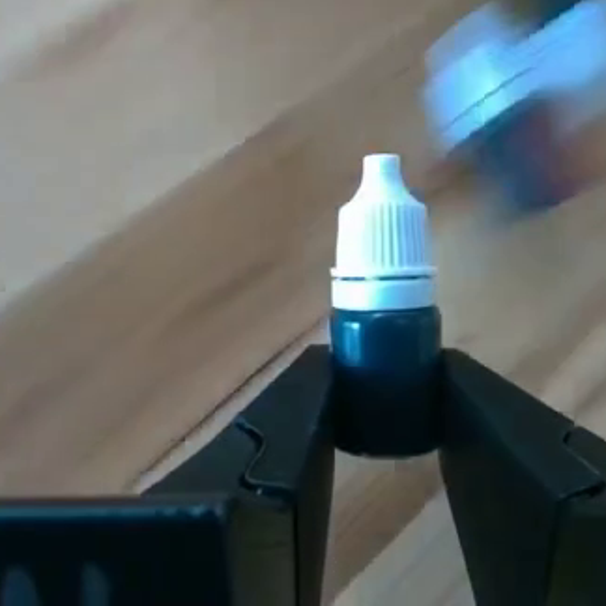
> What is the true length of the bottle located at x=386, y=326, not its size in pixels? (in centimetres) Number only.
5.1
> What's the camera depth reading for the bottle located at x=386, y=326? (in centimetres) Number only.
9.5
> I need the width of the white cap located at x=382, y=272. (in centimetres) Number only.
1.5
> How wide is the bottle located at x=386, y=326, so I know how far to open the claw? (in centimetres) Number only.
1.7
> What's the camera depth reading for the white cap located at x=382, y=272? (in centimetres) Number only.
9.6
